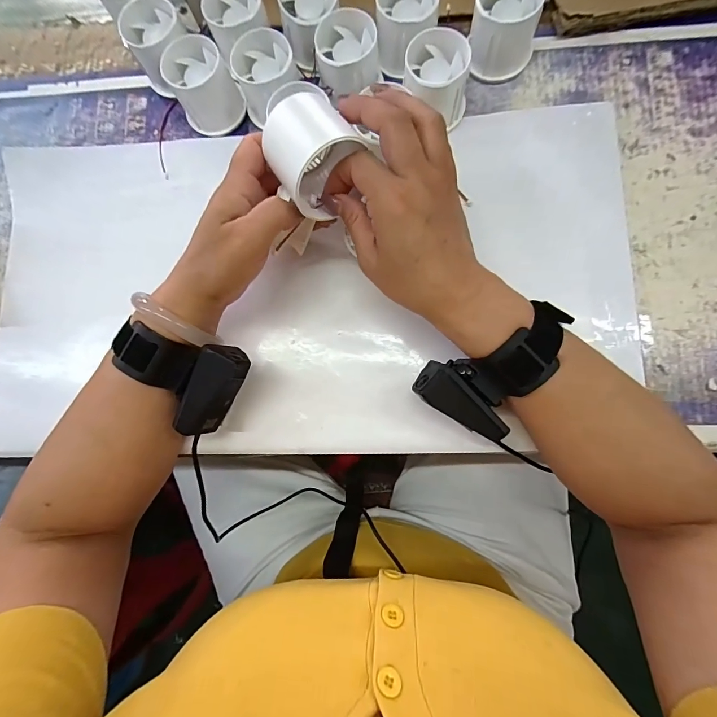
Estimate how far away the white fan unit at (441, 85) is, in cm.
30.6
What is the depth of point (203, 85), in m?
0.30
